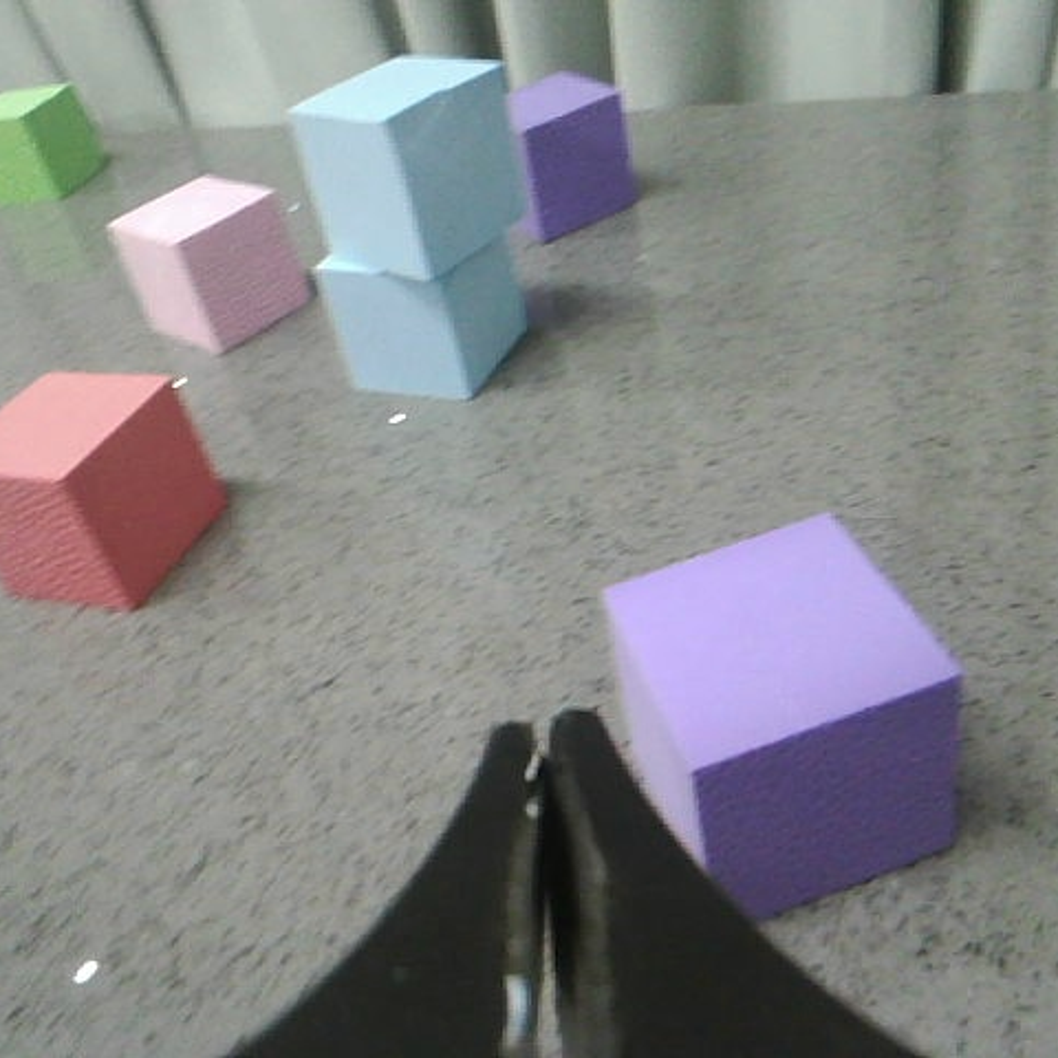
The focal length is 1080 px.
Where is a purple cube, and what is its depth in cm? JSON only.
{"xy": [792, 695], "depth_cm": 23.0}
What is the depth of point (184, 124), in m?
0.858
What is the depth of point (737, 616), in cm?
25.1
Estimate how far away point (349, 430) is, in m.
0.461
